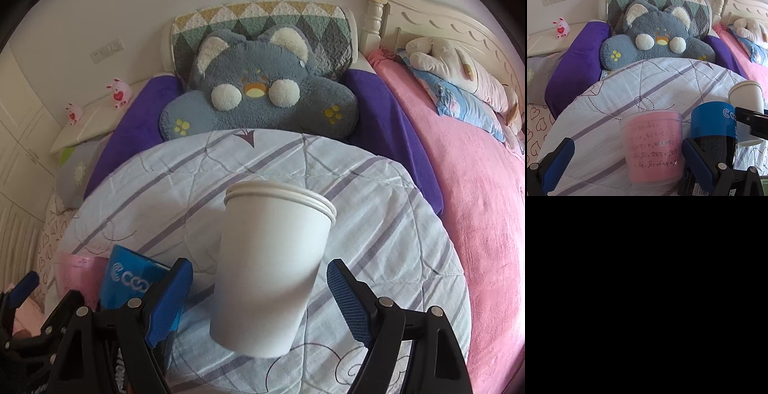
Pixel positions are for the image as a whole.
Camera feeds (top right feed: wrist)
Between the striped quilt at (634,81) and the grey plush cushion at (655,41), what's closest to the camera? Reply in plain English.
The striped quilt at (634,81) and the grey plush cushion at (655,41) differ in depth, and the closer of them is the striped quilt.

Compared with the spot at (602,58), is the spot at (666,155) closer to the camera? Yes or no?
yes

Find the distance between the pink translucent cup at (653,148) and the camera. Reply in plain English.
The camera depth at the pink translucent cup at (653,148) is 11 cm.

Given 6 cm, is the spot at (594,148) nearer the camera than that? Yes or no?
no

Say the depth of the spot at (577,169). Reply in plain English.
The image puts the spot at (577,169) at a depth of 12 cm.

